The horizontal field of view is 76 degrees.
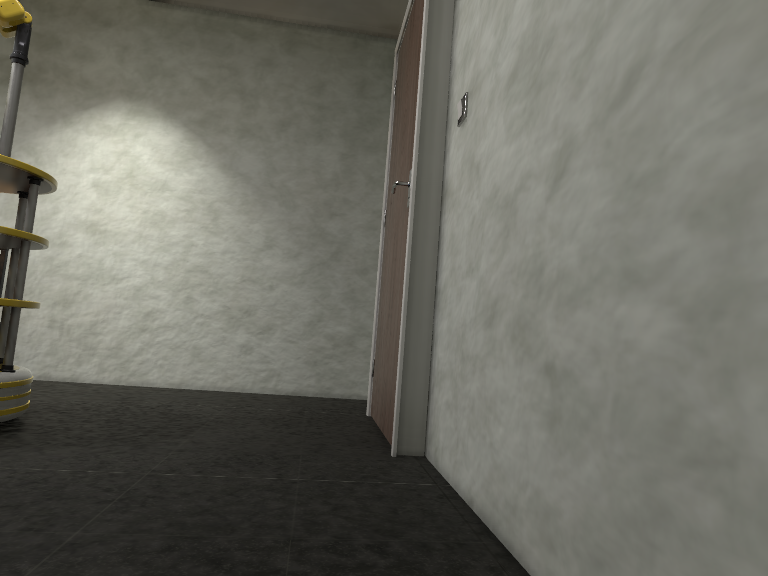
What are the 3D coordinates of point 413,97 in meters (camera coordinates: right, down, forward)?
(0.125, -0.804, 2.080)

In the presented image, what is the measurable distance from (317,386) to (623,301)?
2.67m

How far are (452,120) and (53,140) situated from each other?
2.67 m

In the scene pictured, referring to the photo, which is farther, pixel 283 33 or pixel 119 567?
pixel 283 33

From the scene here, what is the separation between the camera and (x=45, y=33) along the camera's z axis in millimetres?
3140

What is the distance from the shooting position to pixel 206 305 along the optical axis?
312.6cm

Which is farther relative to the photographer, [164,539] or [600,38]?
[164,539]

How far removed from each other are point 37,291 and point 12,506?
2412 millimetres

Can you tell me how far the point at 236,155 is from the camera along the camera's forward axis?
3237 millimetres

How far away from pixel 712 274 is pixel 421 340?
1.29 m

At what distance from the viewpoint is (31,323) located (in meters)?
2.98

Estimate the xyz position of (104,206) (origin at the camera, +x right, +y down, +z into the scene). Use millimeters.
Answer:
(-1756, -512, 3095)

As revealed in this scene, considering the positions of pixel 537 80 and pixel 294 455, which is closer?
pixel 537 80

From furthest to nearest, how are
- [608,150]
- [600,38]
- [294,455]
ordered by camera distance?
[294,455], [600,38], [608,150]

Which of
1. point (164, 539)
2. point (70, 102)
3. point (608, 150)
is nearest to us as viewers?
point (608, 150)

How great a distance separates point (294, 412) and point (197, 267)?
1236 millimetres

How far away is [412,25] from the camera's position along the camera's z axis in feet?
7.57

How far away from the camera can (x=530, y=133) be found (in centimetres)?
108.3

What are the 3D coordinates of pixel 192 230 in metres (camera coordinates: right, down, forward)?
(-1.227, -0.368, 3.156)

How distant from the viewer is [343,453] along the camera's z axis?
171.7 cm

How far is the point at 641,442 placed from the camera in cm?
63.5

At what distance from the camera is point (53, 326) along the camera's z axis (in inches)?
117.82

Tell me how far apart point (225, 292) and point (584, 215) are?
8.829 feet
